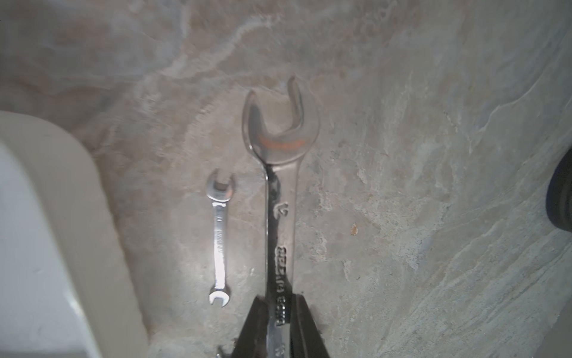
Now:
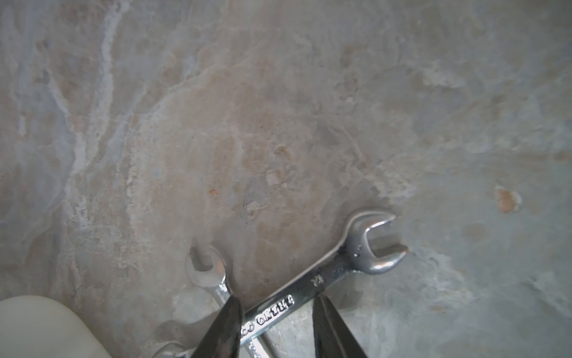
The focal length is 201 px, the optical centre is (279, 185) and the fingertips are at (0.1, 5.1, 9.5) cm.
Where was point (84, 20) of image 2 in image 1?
[239, 1]
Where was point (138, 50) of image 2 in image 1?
[259, 52]
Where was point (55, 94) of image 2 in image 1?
[184, 16]
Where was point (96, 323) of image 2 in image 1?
[105, 178]
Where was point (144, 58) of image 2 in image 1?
[260, 59]
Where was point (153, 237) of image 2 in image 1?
[196, 152]
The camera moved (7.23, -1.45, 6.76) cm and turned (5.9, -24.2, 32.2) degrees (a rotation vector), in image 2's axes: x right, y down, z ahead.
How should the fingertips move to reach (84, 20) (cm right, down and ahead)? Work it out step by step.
In image 1: (239, 1)
Lens distortion: small
Without the rotation = (239, 1) rotated by (-5.9, 24.2, -32.2) degrees = (246, 68)
Shift in x = 246 - 84 = 162 px
Pixels from centre = 246 - 279 = -33 px
Depth = (focal length * move right - pixels from centre * move ahead) / shift = (201 * 7.23 - (-33) * 6.76) / 162 = (1453.23 - (-223.08)) / 162 = 1676.31 / 162 = 10.3 cm
Right of the camera: about -10.0 cm
Down from the camera: about -7.9 cm
From the fingertips = (right, down, depth) - fingertips = (-10.0, -7.9, 10.3) - (0.1, 5.1, 9.5) = (-10.1, -13.0, 0.8) cm
Would closing now pinch that exact spot? no
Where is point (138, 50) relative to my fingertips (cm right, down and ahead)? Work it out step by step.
In image 1: (259, 52)
Lens distortion: small
Without the rotation = (259, 52) rotated by (-5.9, 24.2, -32.2) degrees = (281, 88)
Shift in x = 281 - 138 = 143 px
Pixels from centre = 281 - 279 = 2 px
Depth = (focal length * move right - pixels from centre * move ahead) / shift = (201 * 7.23 - 2 * 6.76) / 143 = (1453.23 - 13.52) / 143 = 1439.71 / 143 = 10.1 cm
Right of the camera: about -7.1 cm
Down from the camera: about -6.3 cm
From the fingertips = (right, down, depth) - fingertips = (-7.1, -6.3, 10.1) - (0.1, 5.1, 9.5) = (-7.2, -11.4, 0.6) cm
Would closing now pinch that exact spot? no
